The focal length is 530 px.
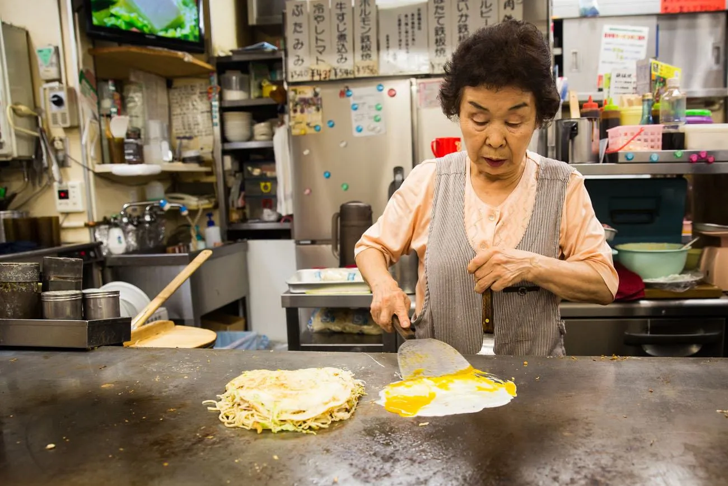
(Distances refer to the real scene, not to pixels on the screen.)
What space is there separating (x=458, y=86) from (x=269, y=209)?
316 centimetres

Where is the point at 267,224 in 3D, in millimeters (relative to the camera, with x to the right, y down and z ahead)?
(-809, -155, 4414)

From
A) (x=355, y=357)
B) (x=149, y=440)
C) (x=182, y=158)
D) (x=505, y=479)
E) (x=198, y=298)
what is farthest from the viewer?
(x=182, y=158)

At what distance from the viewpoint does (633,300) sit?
2.41 m

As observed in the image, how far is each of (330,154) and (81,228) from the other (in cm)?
173

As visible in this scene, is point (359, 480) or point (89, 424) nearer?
point (359, 480)

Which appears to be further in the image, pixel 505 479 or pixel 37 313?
pixel 37 313

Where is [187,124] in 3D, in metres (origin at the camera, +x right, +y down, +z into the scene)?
(-1.48, -1.00, 4.44)

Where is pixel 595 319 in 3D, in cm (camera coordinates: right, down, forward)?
(107, 35, 244)

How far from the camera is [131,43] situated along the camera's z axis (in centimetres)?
343

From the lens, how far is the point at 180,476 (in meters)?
0.92

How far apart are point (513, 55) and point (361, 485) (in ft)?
3.73

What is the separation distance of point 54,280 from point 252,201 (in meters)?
2.82

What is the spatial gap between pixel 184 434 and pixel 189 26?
3475 mm

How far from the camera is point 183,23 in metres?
3.76

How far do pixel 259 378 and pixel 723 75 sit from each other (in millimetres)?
4567

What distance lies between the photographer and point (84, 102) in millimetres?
3350

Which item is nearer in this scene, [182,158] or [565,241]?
[565,241]

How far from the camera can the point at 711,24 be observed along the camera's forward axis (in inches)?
163

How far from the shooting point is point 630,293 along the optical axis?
2385mm

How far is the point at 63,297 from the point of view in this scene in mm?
1700

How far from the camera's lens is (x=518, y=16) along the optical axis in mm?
3701

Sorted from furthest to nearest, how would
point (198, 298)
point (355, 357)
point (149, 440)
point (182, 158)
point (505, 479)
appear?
point (182, 158), point (198, 298), point (355, 357), point (149, 440), point (505, 479)
